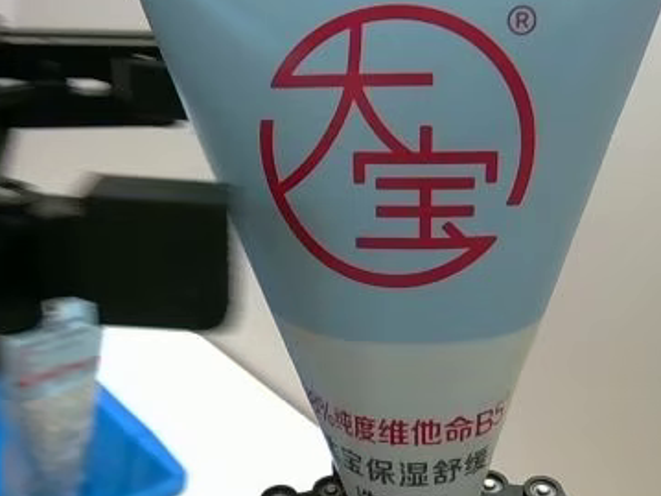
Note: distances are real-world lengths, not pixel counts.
How far do you reckon the spot at <256, 102> is from the spot at <208, 487>? Roughly is fine. 48 cm
Is the spot at <207, 378> more in the foreground than the spot at <442, 148>? Reply YES or NO. NO
Check whether the distance from the camera to the spot at <256, 102> is below 20 cm. Reply YES or NO. YES
Which is closer to the camera if you compare the spot at <208, 487> and the spot at <76, 493>? the spot at <76, 493>
I need to know if the spot at <623, 275> is closer than 70 cm to the camera. Reply YES or NO. YES
